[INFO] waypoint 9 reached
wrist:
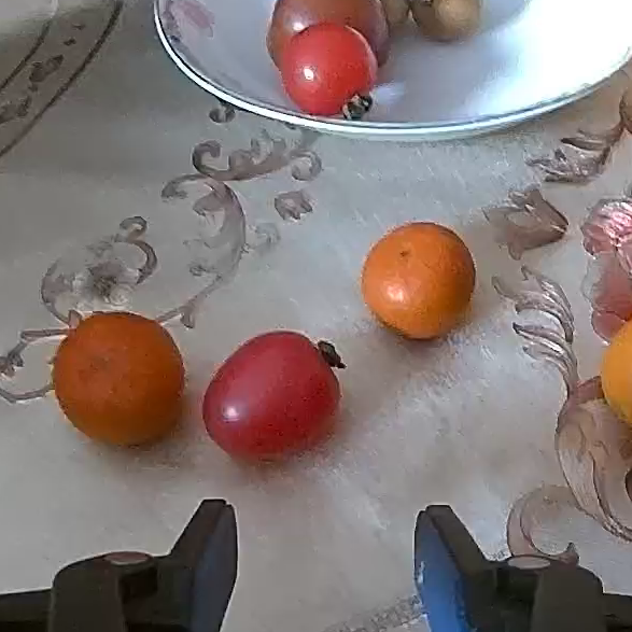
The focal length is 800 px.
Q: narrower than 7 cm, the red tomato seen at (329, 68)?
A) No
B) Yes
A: B) Yes
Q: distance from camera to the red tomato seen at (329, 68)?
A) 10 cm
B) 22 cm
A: B) 22 cm
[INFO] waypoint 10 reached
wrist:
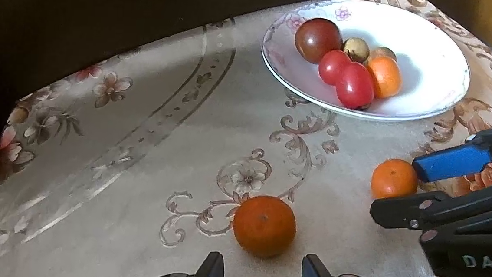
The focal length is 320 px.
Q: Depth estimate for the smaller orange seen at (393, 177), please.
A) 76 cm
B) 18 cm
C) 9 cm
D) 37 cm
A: B) 18 cm
